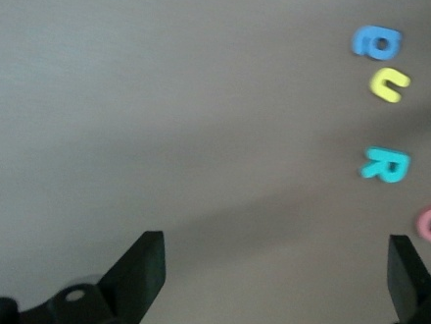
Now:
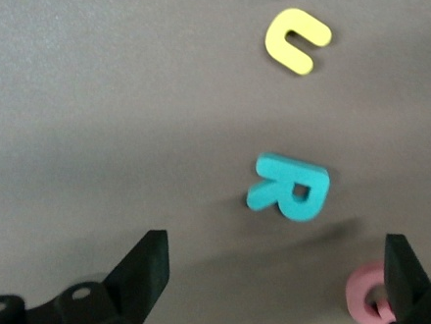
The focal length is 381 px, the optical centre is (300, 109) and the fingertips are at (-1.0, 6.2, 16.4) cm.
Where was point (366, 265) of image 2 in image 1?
[429, 206]
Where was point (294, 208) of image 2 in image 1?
[388, 175]
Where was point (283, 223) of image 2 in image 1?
[382, 183]
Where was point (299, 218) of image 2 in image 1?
[391, 181]
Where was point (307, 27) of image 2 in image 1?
[396, 77]
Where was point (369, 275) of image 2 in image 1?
out of view
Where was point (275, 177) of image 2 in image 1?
[378, 159]
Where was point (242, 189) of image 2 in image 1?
[356, 166]
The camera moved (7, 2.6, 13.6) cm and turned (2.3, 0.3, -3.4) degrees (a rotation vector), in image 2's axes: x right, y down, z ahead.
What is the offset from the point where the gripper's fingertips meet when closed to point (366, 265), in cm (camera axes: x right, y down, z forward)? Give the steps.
Same point in image 1: (429, 206)
Lens distortion: small
Corrected for the turn = (429, 206) rotated by (-2.3, -0.3, 3.4) degrees = (422, 230)
Disparity in x = 422 - 366 = 56 px
Pixels from centre = 422 - 300 = 122 px
Depth = (focal length · move right - pixels from centre · move ahead) / disparity = (381 · 7 - 122 · 13.6) / 56 = (2667 - 1659.2) / 56 = 1007.8 / 56 = 18.0 cm
Right of the camera = (x - centre x) · depth / focal length = (366 - 300) · 18.0 / 381 = 3.1 cm
Down from the camera = (y - centre y) · depth / focal length = (265 - 109) · 18.0 / 381 = 7.4 cm
Offset = (right, down, depth) - fingertips = (3.1, 7.4, 18.0) - (-1.0, 6.2, 16.4) = (4.1, 1.2, 1.6) cm
If I closed now, would that point be between the fingertips? maybe
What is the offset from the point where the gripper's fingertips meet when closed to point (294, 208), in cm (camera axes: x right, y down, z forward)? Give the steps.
Same point in image 1: (388, 175)
Lens distortion: small
Corrected for the turn = (388, 175) rotated by (-2.3, -0.3, 3.4) degrees = (382, 196)
Disparity in x = 382 - 294 = 88 px
Pixels from centre = 382 - 300 = 82 px
Depth = (focal length · move right - pixels from centre · move ahead) / disparity = (381 · 7 - 82 · 13.6) / 88 = (2667 - 1115.2) / 88 = 1551.8 / 88 = 17.6 cm
Right of the camera = (x - centre x) · depth / focal length = (294 - 300) · 17.6 / 381 = -0.3 cm
Down from the camera = (y - centre y) · depth / focal length = (208 - 109) · 17.6 / 381 = 4.6 cm
Offset = (right, down, depth) - fingertips = (-0.3, 4.6, 17.6) - (-1.0, 6.2, 16.4) = (0.7, -1.6, 1.2) cm
If I closed now, would that point be between the fingertips? maybe
